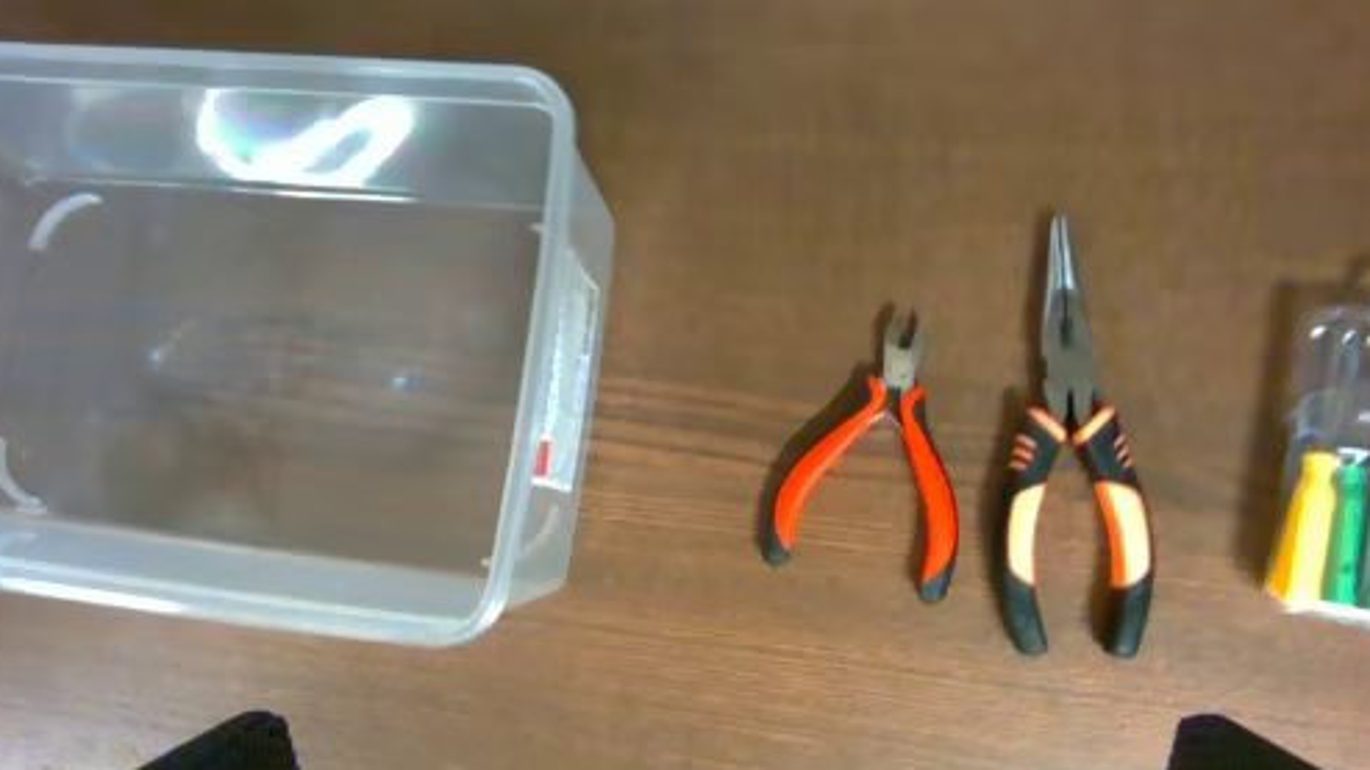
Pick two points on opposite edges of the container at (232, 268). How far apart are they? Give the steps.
True size ≈ 18.8 cm
Opposite edges: (206, 616), (234, 55)
Apparent size = √((234 - 206)² + (616 - 55)²) = 562 px
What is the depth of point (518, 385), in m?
0.383
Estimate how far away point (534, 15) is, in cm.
40.5
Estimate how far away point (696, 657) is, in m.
0.359
